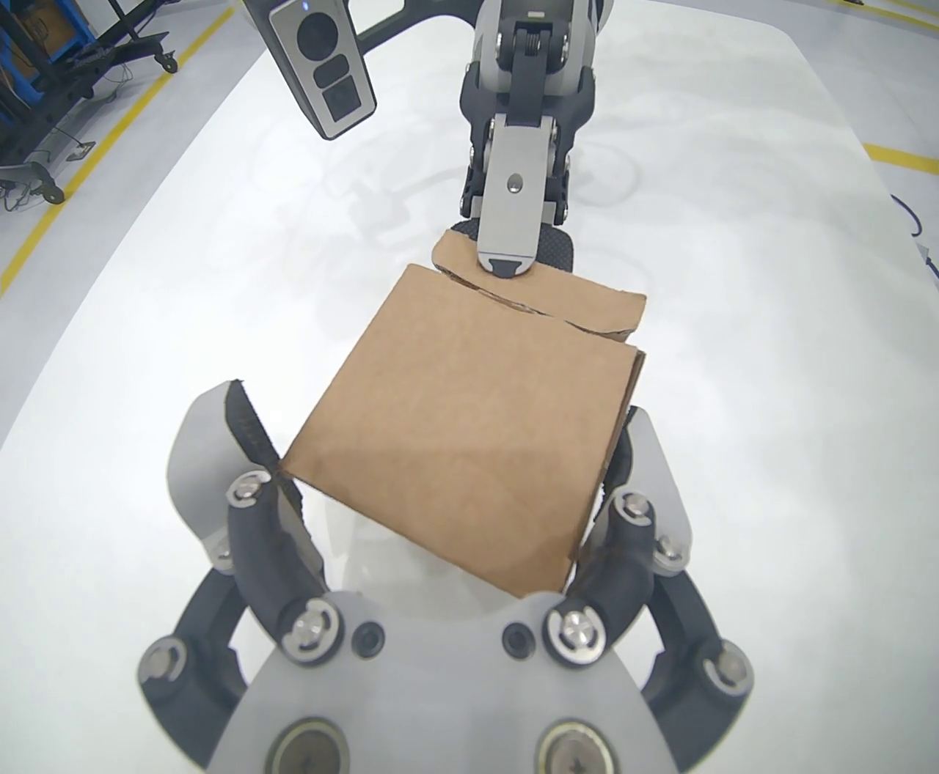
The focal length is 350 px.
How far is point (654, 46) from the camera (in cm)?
32.6
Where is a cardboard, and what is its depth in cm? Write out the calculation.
Location: (471, 420)
Edge pixels: (364, 334), (608, 461)
Apparent size = sqrt((608 - 364)**2 + (461 - 334)**2) = 275 px
Actual size ~ 8.3 cm
Depth = focal length * actual size / apparent size = 350 * 8.3 / 275 = 10.6 cm
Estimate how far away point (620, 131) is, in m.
0.272
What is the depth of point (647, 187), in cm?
24.6
